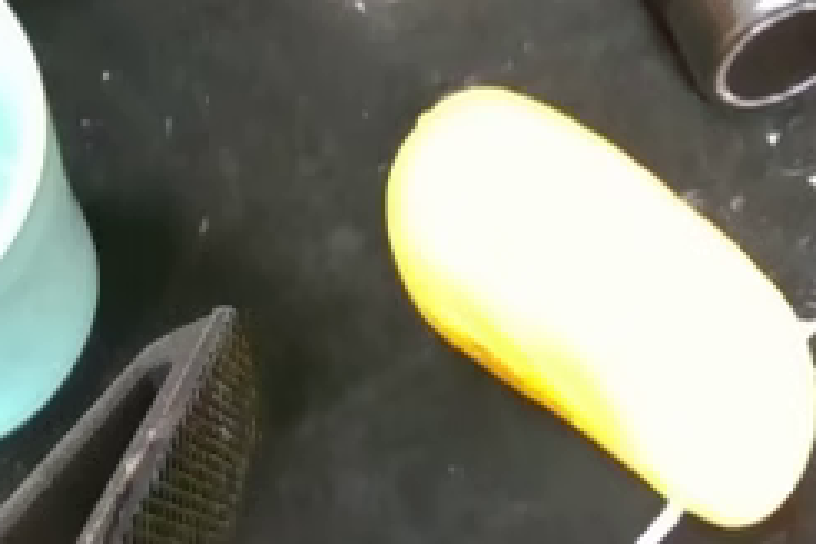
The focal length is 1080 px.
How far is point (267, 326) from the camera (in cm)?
25.7
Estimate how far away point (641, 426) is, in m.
0.238
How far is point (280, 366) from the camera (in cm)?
25.6
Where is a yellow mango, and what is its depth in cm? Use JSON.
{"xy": [575, 276], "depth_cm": 23.2}
